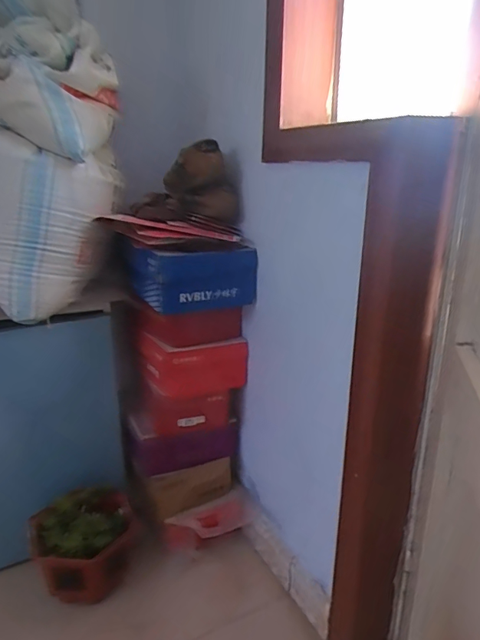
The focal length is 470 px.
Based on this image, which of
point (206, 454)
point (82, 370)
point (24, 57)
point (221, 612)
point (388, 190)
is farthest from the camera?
point (82, 370)

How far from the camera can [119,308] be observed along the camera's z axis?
105.7 centimetres

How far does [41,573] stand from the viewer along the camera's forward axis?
1.023 meters

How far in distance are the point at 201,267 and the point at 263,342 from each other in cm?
23.2

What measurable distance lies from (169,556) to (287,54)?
1073 millimetres

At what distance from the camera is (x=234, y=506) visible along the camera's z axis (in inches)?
45.64

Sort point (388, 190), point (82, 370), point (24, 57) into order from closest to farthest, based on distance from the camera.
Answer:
point (388, 190) → point (24, 57) → point (82, 370)

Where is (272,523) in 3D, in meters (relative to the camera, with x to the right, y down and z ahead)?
(0.074, 0.464, 1.077)

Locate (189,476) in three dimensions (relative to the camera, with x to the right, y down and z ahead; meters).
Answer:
(-0.118, 0.370, 1.114)

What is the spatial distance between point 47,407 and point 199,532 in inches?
21.17

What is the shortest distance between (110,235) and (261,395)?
1.646 ft

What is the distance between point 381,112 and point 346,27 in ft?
0.525

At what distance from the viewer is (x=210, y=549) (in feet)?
3.700

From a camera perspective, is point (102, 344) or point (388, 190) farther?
point (102, 344)

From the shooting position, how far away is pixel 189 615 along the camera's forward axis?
955 mm

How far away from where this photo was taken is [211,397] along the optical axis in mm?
1082

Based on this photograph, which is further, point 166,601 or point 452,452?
point 166,601

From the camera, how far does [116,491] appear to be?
1.099 meters

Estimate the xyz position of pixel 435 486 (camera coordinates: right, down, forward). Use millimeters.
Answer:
(298, 252, 718)

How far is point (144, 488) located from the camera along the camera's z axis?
3.514 ft

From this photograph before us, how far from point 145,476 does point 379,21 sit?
1.023 meters

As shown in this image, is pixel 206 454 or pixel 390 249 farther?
pixel 206 454

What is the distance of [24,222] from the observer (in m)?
0.864
